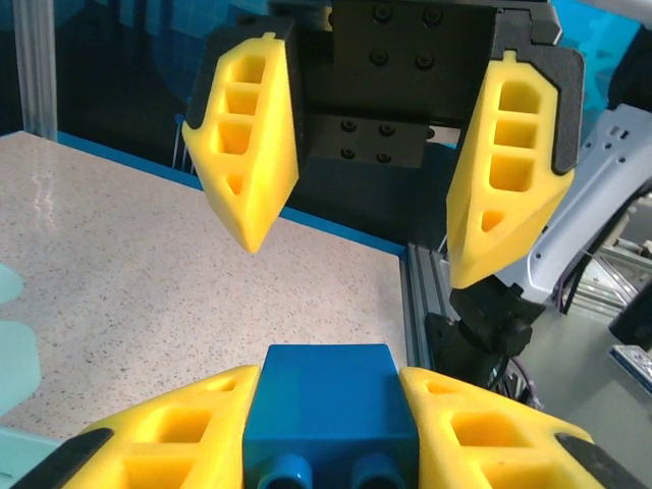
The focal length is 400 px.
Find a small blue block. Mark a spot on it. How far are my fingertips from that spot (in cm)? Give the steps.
Where the fingertips would meet: pixel (331, 389), depth: about 9.3 cm
Small blue block: pixel (331, 410), depth: about 7.6 cm
Forward = object depth - fingertip depth = 7.6 - 9.3 = -1.7 cm
Right of the fingertips: about 0.0 cm
Down from the fingertips: about -0.2 cm
Total distance = sqrt(forward^2 + right^2 + down^2) = sqrt((-1.7)^2 + 0.0^2 + (-0.2)^2) = 1.7 cm
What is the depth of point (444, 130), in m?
0.164
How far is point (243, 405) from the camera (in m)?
0.075
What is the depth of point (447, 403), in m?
0.072
